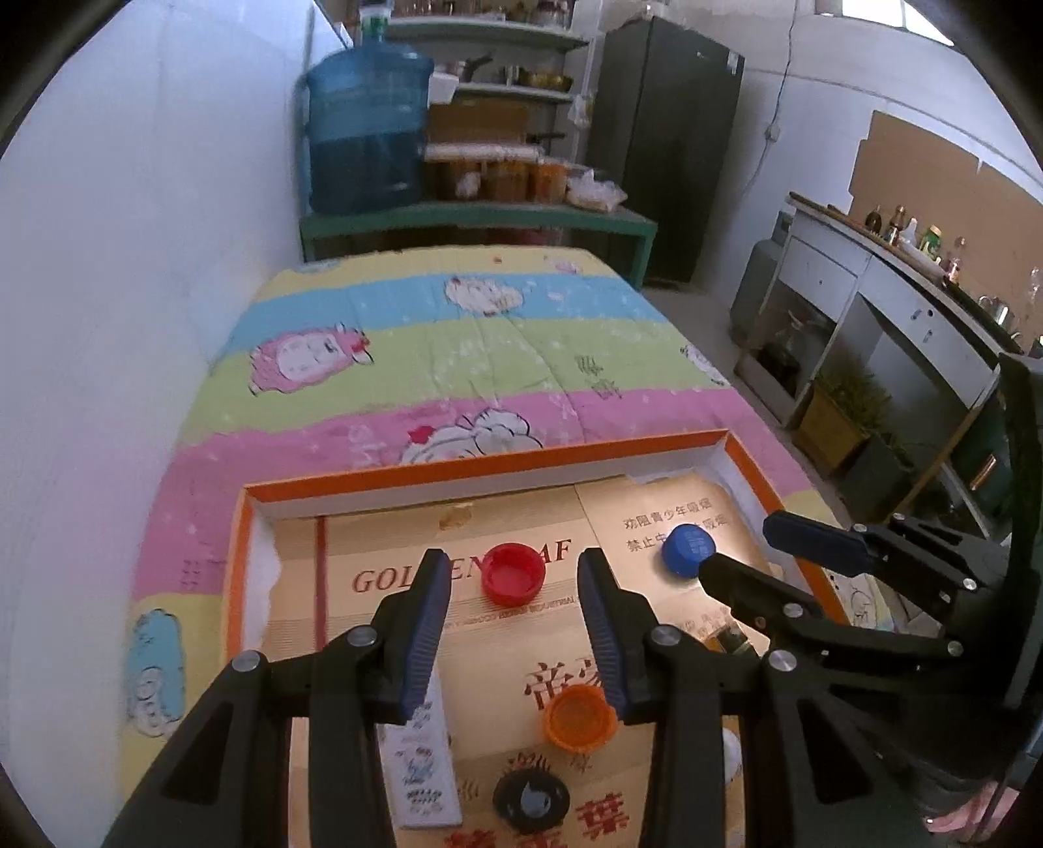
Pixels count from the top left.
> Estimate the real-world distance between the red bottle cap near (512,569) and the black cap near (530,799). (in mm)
Between the red bottle cap near (512,569) and the black cap near (530,799), the distance is 110 millimeters.
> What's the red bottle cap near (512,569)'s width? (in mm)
The breadth of the red bottle cap near (512,569) is about 30 millimeters.
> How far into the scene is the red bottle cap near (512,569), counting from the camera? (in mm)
The distance from the camera to the red bottle cap near (512,569) is 190 millimeters.
